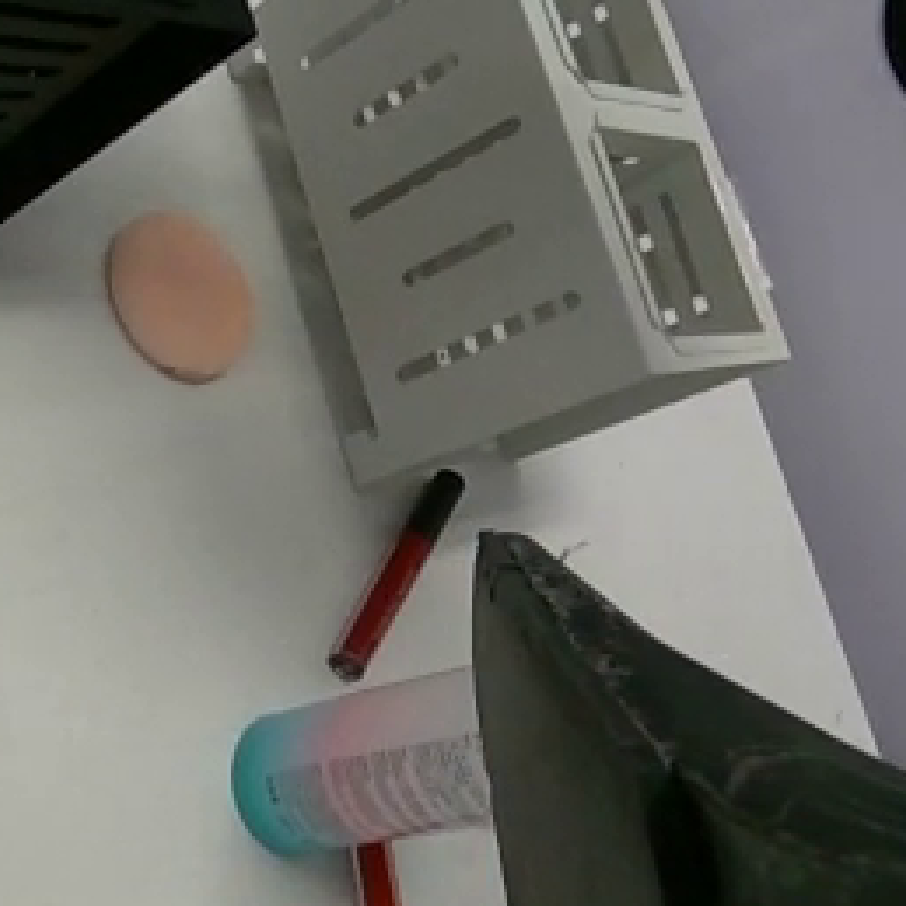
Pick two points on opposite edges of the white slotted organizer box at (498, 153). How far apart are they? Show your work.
Physical span ≈ 14.9 cm
Edges: (313, 221), (691, 84)
Apparent span = sqrt((691 - 313)^2 + (221 - 84)^2) = 402 px
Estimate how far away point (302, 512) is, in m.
0.49
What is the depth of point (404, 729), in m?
0.38
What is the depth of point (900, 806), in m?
0.07
